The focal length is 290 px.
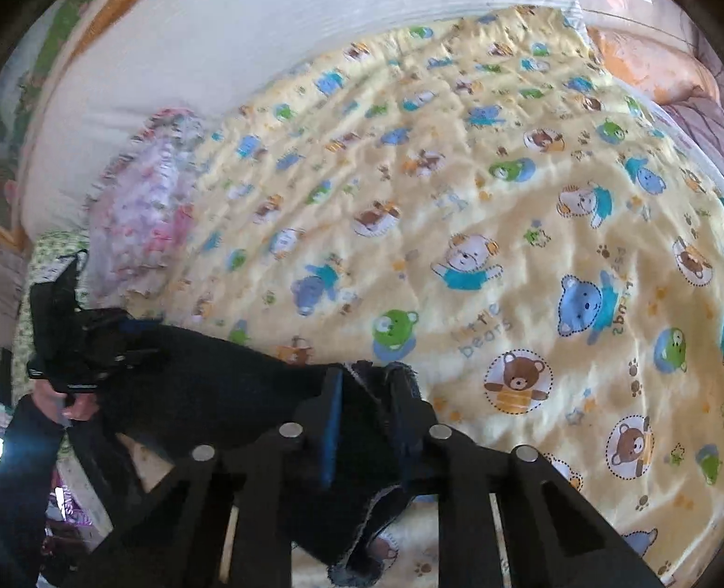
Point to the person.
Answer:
[25,461]

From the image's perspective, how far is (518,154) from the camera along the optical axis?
15.2cm

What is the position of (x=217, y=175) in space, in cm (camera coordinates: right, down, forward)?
(-20.2, -16.7, 34.3)

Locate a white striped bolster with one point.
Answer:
[491,5]

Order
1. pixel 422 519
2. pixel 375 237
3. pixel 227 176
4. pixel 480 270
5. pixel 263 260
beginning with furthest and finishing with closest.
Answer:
1. pixel 227 176
2. pixel 263 260
3. pixel 375 237
4. pixel 480 270
5. pixel 422 519

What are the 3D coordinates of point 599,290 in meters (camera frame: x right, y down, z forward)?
(0.112, -0.002, 0.102)

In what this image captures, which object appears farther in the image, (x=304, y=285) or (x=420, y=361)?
(x=304, y=285)

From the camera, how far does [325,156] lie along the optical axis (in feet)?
0.79

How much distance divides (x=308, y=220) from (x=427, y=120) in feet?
0.43

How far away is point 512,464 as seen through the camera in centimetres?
6.2

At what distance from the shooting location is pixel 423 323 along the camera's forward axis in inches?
5.54

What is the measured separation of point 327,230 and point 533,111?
192 mm

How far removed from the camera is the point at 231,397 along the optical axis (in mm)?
154

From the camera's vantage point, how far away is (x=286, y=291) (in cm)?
19.1

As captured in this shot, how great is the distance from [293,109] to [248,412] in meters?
0.35

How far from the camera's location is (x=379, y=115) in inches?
9.51

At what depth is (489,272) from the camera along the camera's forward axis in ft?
0.44

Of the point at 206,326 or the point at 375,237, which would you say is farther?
the point at 206,326

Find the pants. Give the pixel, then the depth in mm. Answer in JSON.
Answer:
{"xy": [226, 382], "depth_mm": 162}

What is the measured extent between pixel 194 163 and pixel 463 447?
18.31 inches
